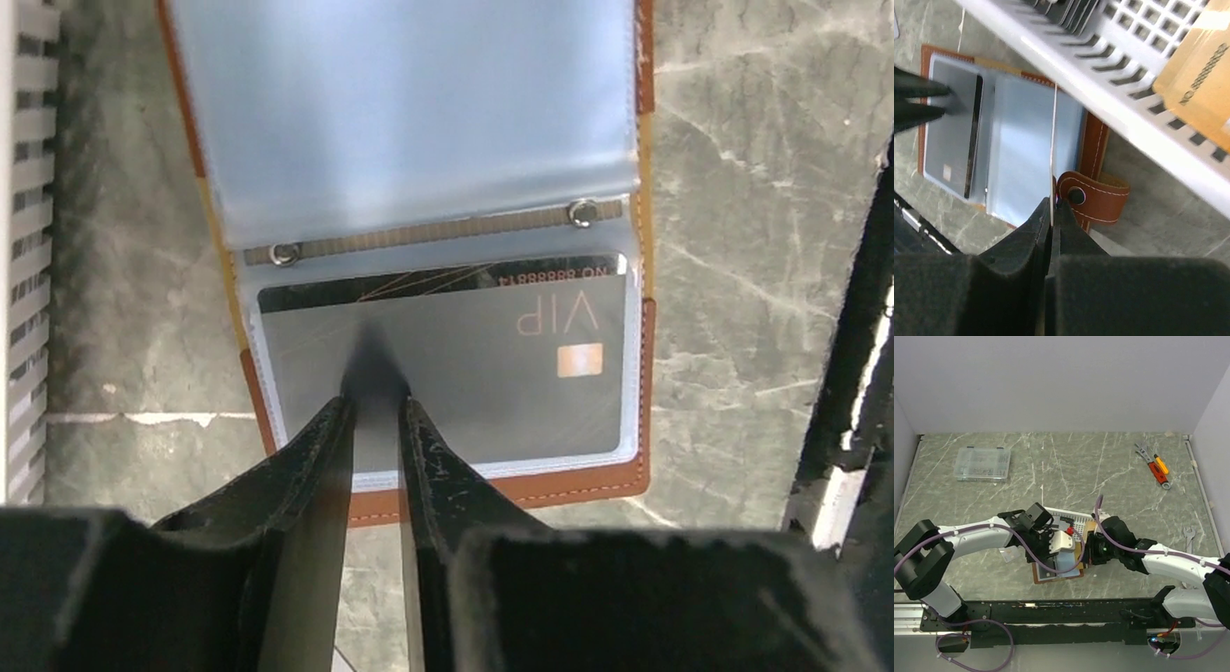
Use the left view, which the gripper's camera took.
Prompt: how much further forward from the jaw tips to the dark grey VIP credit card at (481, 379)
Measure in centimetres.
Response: 1.0 centimetres

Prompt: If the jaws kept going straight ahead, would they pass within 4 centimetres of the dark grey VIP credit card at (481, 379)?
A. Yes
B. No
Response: A.

